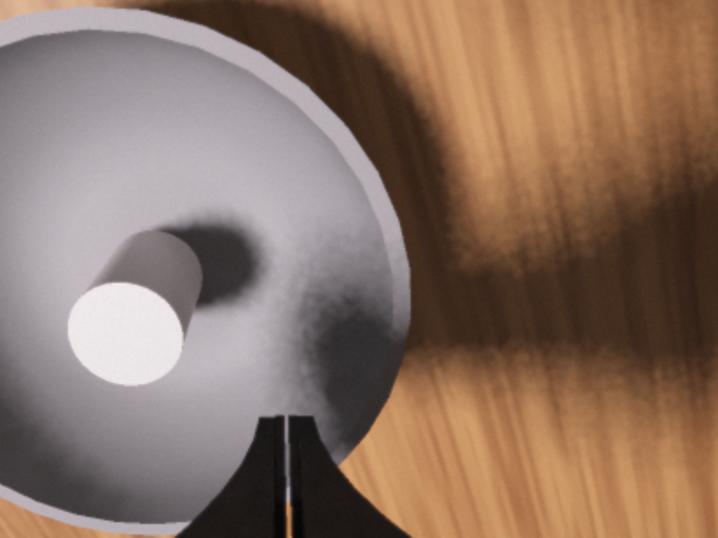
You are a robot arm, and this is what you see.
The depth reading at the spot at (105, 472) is 5.3 inches.
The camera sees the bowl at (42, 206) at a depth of 5.1 inches.
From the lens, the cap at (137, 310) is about 4.3 inches away.
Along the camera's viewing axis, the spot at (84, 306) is 4.2 inches out.
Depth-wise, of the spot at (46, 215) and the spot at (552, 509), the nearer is the spot at (46, 215).
